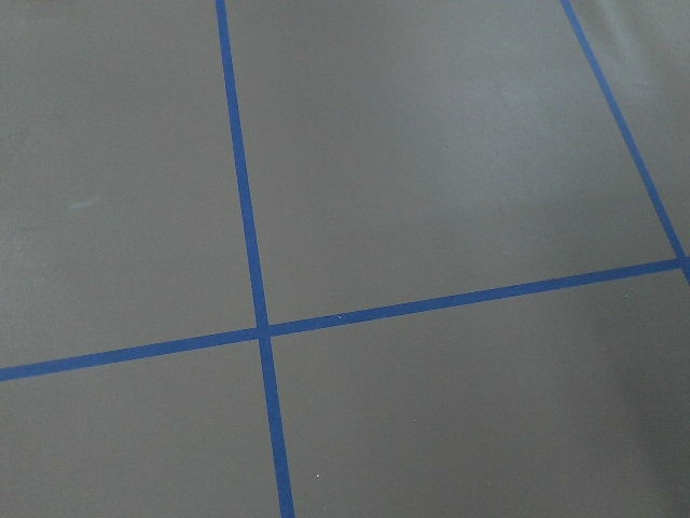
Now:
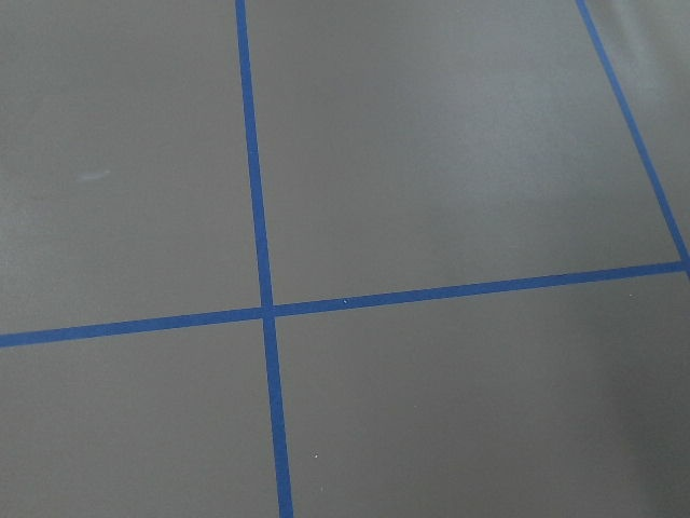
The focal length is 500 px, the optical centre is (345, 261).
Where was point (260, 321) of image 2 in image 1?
[256, 341]
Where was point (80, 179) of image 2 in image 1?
[70, 207]
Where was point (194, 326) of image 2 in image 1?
[190, 350]
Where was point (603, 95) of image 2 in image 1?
[591, 94]
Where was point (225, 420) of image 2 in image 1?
[226, 443]
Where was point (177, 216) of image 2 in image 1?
[168, 239]
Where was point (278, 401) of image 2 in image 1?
[278, 422]
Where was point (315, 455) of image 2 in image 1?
[317, 475]
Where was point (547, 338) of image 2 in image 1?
[545, 344]
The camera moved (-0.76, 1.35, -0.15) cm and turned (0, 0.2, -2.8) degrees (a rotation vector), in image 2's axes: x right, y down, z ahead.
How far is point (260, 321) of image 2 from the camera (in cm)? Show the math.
In image 1: (256, 341)
Lens distortion: small
Without the rotation = (256, 341) rotated by (0, -0.2, 2.8) degrees = (250, 337)
Shift in y = 337 − 321 = 16 px
Pixels from centre = 337 − 261 = 76 px
Depth = (focal length × move down − pixels from centre × move ahead) / shift = (500 × 1.35 − 76 × (-0.15)) / 16 = (675 − (-11.4)) / 16 = 686.4 / 16 = 42.9 cm
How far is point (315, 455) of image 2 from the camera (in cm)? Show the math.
In image 1: (317, 475)
Lens distortion: small
Without the rotation = (317, 475) rotated by (0, -0.2, 2.8) degrees = (305, 473)
Shift in y = 473 − 455 = 18 px
Pixels from centre = 473 − 261 = 212 px
Depth = (focal length × move down − pixels from centre × move ahead) / shift = (500 × 1.35 − 212 × (-0.15)) / 18 = (675 − (-31.8)) / 18 = 706.8 / 18 = 39.3 cm
